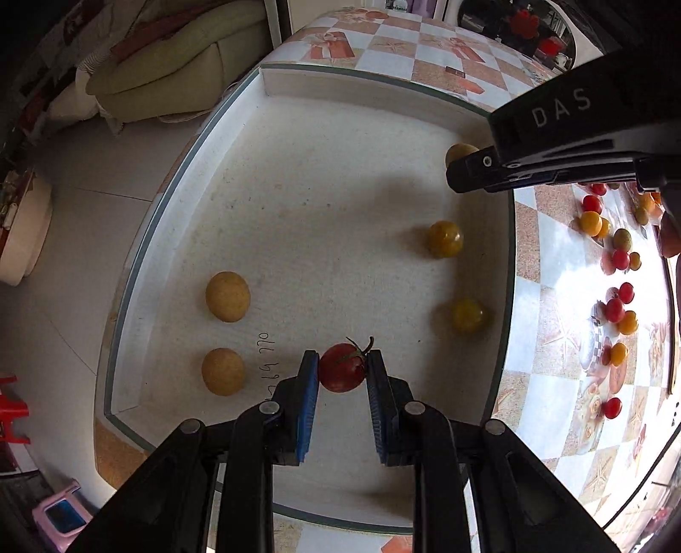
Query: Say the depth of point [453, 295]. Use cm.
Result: 15.1 centimeters.
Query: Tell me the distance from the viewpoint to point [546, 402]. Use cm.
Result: I'd say 13.7 centimeters.
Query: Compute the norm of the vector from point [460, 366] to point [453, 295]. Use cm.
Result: roughly 4.3 centimeters
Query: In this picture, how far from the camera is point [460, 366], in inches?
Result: Around 5.6 inches.
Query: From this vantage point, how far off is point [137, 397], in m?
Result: The depth is 0.132 meters.
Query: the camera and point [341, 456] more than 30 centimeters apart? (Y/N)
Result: N
